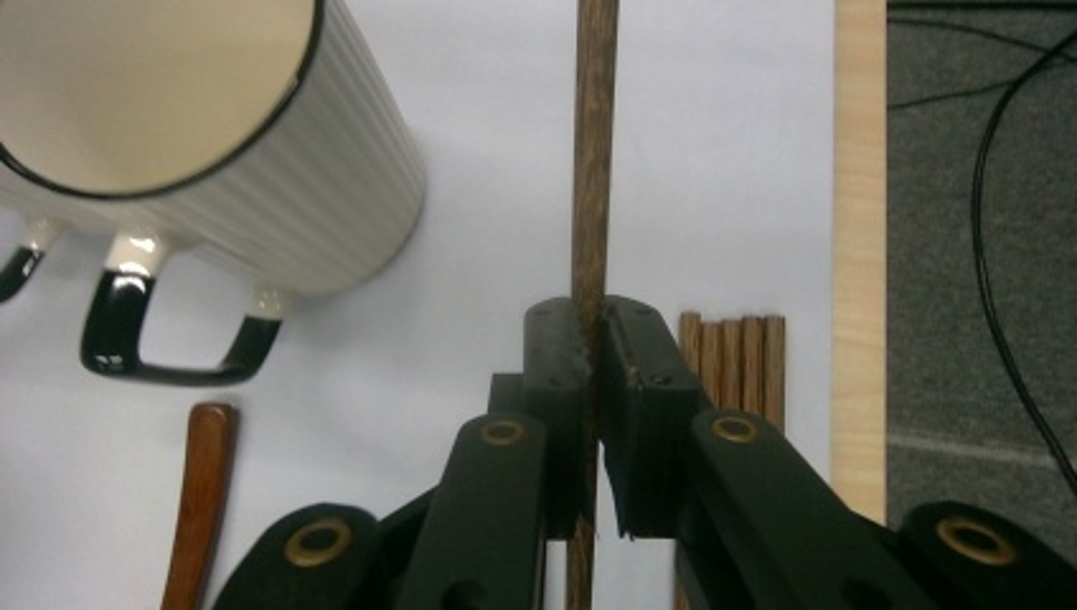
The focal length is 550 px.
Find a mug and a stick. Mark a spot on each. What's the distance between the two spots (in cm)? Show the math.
Mug: at (204, 130), depth ≈ 12.5 cm
Stick: at (214, 418), depth ≈ 19.5 cm
Offset across the image ≈ 8.9 cm
Depth offset = 19.5 - 12.5 = 7.0 cm
Straight-line distance = sqrt(offset across the image^2 + depth offset^2) = sqrt(8.9^2 + 7.0^2) = 11.3 cm
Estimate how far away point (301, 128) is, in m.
0.13
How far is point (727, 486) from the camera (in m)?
0.06
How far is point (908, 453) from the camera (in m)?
0.82
